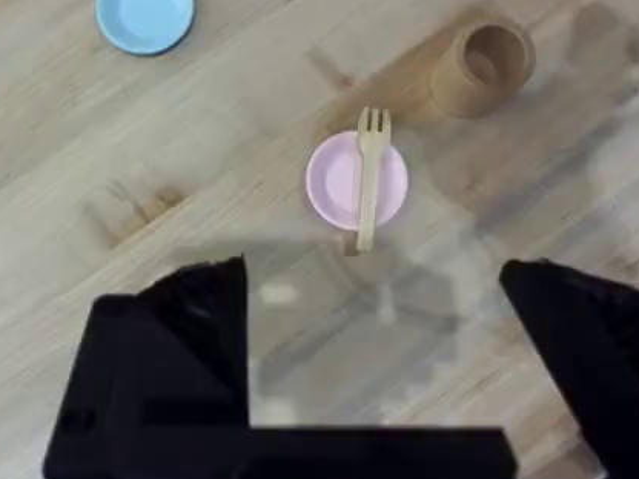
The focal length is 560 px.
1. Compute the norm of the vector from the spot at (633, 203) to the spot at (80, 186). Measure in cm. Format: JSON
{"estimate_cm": 44.2}
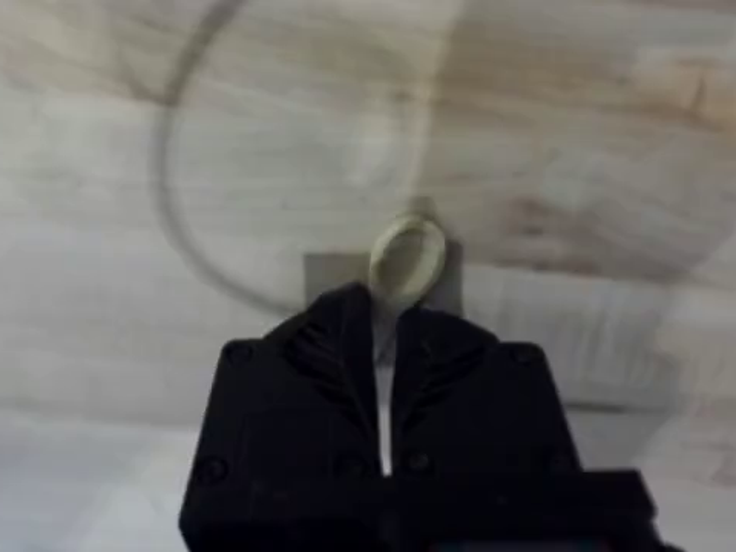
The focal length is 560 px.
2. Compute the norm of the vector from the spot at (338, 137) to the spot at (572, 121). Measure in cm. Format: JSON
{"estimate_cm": 7.8}
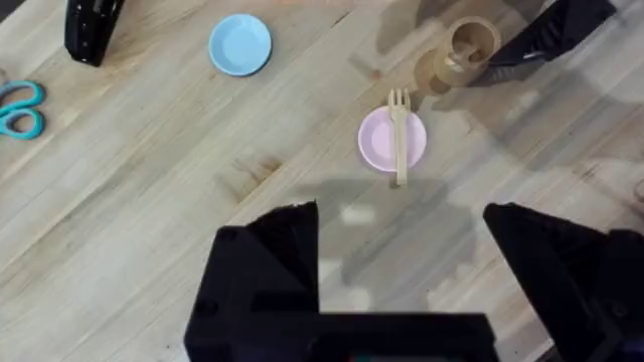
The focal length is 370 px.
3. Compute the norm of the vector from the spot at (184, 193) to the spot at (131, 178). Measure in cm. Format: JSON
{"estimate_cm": 7.3}
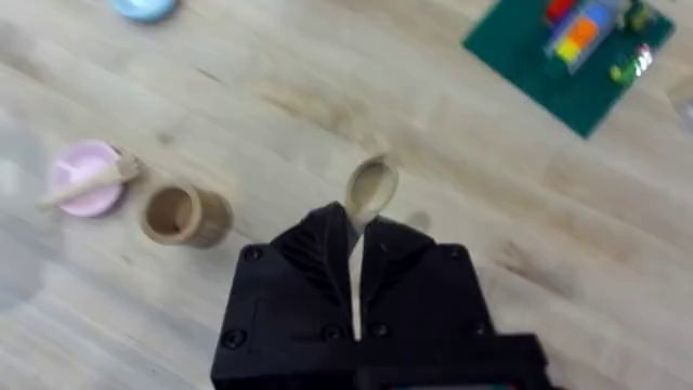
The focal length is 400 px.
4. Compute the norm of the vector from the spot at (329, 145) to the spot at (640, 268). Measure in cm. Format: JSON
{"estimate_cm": 33.0}
